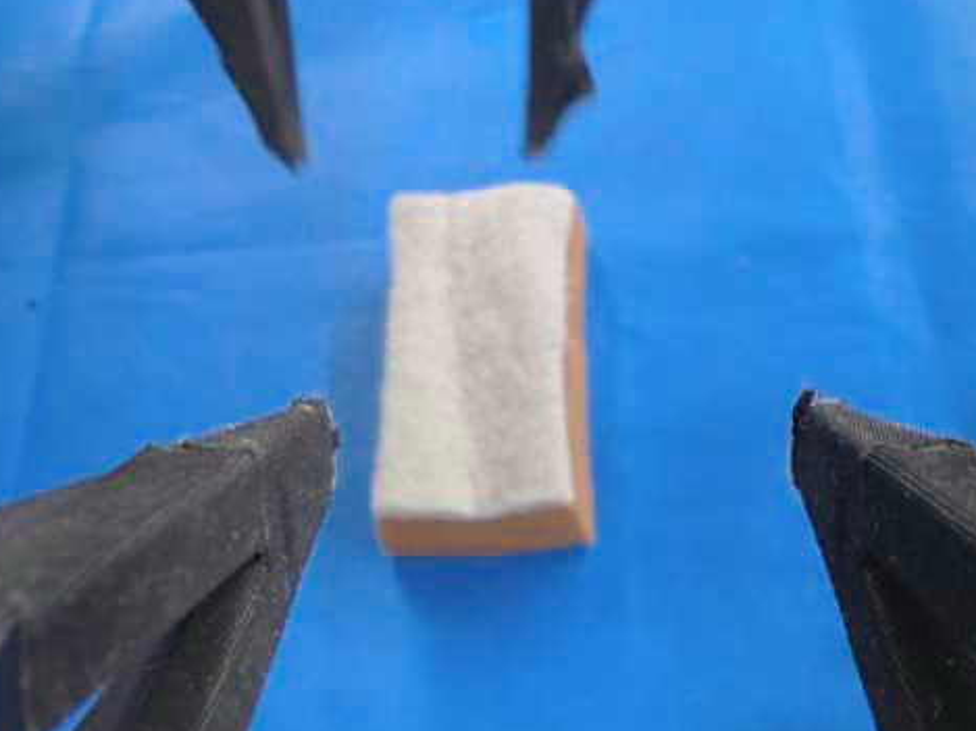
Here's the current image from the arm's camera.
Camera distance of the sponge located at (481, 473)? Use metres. 0.347 metres
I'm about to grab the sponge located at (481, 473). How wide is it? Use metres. 0.056 metres
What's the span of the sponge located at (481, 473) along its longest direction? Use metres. 0.106 metres
